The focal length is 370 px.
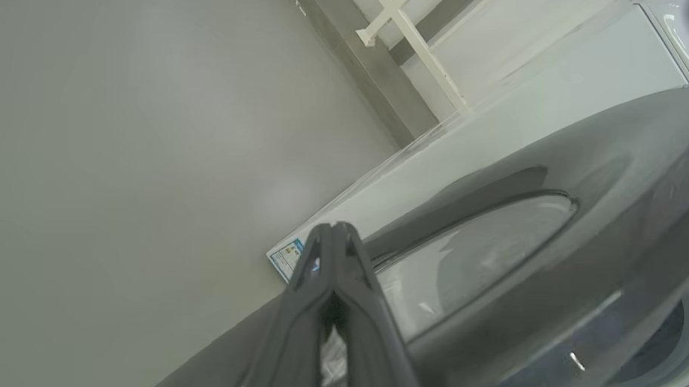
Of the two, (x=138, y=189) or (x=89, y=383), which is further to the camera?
(x=138, y=189)

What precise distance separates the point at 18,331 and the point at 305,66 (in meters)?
1.161

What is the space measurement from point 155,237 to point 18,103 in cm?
33.3

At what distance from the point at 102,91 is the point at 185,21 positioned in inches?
15.04

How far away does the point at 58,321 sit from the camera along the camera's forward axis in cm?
52.0

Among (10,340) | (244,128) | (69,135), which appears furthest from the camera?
(244,128)

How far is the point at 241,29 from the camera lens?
117.6cm

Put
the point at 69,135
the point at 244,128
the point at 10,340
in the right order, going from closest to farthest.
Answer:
the point at 10,340, the point at 69,135, the point at 244,128

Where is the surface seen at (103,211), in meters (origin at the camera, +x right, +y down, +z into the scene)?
(-0.431, 0.032, 0.638)

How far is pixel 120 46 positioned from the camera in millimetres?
817

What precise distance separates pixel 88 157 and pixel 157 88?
10.00 inches

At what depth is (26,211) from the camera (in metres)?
0.552

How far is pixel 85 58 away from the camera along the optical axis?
0.742 m

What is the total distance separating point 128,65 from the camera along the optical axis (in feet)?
2.661

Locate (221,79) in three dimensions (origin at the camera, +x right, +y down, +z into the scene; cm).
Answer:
(-33.8, -31.8, 100.9)

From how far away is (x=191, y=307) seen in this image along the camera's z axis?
26.57 inches

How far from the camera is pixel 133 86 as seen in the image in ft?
2.609

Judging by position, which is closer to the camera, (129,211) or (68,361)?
(68,361)

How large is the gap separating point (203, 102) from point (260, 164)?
0.702 ft

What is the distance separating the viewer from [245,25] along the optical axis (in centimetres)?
120.5

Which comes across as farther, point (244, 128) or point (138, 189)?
point (244, 128)

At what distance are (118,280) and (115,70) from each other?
1.539ft

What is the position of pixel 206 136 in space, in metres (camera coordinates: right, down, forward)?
(-0.334, -0.139, 0.882)
